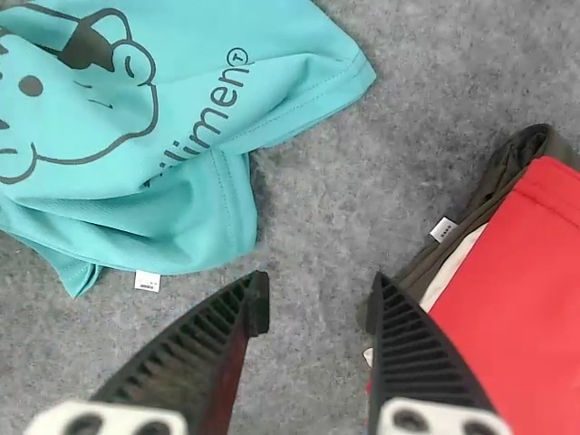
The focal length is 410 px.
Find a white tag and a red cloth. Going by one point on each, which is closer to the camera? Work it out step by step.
White tag: pixel (446, 226), depth ≈ 25.2 cm
Red cloth: pixel (508, 308), depth ≈ 20.5 cm
Depths: 20.5 < 25.2
Closer: red cloth
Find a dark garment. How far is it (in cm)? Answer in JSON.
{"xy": [536, 140], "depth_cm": 23.7}
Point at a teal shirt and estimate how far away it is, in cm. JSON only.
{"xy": [138, 104], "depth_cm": 22.6}
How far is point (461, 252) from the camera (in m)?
0.224
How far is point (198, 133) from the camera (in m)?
0.224
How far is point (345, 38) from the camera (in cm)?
22.8
